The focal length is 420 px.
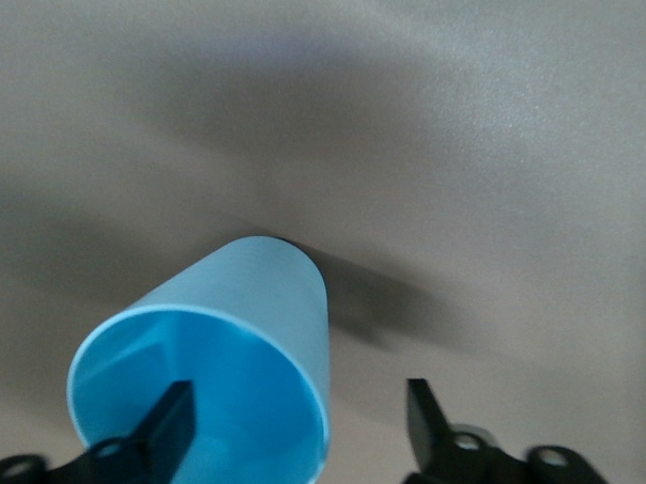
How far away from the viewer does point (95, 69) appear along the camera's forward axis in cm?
16.7

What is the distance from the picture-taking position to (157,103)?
0.168 meters

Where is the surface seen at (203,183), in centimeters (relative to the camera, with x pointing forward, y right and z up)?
(17.8, -5.1, 2.5)

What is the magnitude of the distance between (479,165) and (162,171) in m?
0.132

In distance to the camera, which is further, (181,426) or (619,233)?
(619,233)

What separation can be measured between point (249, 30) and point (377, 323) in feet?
0.440

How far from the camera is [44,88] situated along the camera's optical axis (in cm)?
17.2

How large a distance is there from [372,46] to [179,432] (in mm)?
151

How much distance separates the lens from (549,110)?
0.152 metres

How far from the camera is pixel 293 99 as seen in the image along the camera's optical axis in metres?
0.162

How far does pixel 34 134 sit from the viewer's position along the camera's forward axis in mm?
179

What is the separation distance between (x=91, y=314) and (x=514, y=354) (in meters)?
0.207

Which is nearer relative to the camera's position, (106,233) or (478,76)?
(478,76)

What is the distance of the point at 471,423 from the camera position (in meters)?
0.206

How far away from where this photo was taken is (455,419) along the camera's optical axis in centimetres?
20.7

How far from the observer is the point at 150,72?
16.4cm

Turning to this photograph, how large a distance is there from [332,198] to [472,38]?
7.9 cm

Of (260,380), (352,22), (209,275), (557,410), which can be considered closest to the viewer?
(209,275)

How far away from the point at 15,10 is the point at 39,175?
66 millimetres

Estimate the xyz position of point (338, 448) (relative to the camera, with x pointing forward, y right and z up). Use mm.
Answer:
(222, 8, -111)

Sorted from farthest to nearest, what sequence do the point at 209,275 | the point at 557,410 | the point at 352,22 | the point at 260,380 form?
the point at 557,410 > the point at 260,380 > the point at 352,22 > the point at 209,275

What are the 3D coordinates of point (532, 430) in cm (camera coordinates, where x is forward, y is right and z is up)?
(20.4, 10.4, -9.4)

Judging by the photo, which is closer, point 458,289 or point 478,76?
point 478,76
